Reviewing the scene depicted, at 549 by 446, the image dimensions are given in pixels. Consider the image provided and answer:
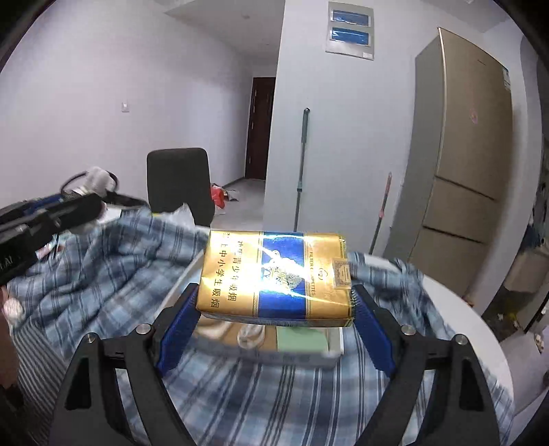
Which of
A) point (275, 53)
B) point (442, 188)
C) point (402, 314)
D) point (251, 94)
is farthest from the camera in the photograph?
point (251, 94)

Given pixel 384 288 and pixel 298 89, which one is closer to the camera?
pixel 384 288

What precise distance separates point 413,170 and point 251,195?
8.715ft

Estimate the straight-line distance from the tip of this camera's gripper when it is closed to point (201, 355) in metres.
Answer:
0.189

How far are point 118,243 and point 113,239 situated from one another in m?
0.014

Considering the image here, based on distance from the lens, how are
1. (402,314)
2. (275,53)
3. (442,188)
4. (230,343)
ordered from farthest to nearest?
(275,53), (442,188), (402,314), (230,343)

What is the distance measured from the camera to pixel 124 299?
283 millimetres

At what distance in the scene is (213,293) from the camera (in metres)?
0.104

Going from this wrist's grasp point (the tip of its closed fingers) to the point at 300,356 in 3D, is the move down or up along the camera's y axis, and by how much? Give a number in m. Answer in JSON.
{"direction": "down", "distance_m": 0.111}

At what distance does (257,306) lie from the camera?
4.00 inches

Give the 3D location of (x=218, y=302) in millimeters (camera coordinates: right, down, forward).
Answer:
(-28, 38, 102)

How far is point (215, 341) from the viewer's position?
217 mm

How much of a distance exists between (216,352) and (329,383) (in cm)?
15.1

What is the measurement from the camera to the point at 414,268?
43.0 centimetres

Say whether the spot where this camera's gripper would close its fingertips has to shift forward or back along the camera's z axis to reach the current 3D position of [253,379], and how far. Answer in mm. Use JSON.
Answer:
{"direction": "forward", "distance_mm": 80}

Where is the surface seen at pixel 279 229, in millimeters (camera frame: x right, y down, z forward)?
(42, -1, 1588)

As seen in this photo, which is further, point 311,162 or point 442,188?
point 311,162

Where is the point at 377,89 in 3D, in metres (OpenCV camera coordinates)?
(0.679, -0.906, 1.024)

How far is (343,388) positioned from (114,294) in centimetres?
38.6

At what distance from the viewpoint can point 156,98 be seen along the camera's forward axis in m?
1.577

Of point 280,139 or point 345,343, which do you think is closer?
point 345,343

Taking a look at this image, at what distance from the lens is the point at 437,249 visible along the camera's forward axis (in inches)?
32.92

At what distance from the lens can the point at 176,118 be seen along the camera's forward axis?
1.988 metres

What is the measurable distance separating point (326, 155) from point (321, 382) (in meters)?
1.316

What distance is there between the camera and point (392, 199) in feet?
4.186

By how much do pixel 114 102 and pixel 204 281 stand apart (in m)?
1.954

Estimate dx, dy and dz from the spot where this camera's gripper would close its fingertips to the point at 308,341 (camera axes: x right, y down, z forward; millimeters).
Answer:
(48, 119, 129)
